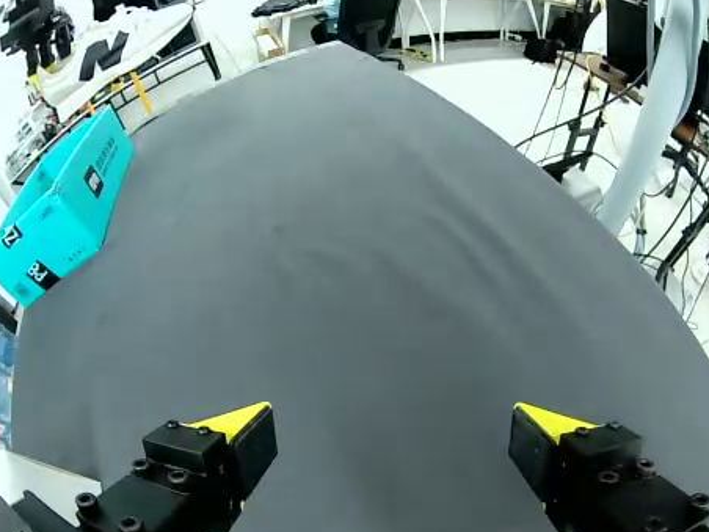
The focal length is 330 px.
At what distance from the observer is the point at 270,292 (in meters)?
0.342

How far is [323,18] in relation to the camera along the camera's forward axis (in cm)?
213.8

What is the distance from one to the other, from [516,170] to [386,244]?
0.721 feet

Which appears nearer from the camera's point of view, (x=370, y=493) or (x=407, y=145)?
(x=370, y=493)

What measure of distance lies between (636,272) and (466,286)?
21.3 centimetres

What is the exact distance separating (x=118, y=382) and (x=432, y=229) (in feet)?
1.359

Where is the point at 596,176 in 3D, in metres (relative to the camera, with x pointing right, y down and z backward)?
(1.297, -0.516, -1.405)

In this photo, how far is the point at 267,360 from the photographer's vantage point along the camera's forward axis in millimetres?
296

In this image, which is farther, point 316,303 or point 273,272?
point 273,272

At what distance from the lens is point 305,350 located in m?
0.296

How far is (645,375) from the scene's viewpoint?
211mm

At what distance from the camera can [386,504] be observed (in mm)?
203

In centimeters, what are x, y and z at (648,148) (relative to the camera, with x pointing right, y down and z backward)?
(64.5, -28.3, -48.8)

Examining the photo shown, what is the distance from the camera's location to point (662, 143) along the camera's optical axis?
1.506ft

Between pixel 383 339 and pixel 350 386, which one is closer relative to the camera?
pixel 350 386

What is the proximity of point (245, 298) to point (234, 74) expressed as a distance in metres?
0.916

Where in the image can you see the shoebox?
[60, 206]

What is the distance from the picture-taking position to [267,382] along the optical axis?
0.282 m
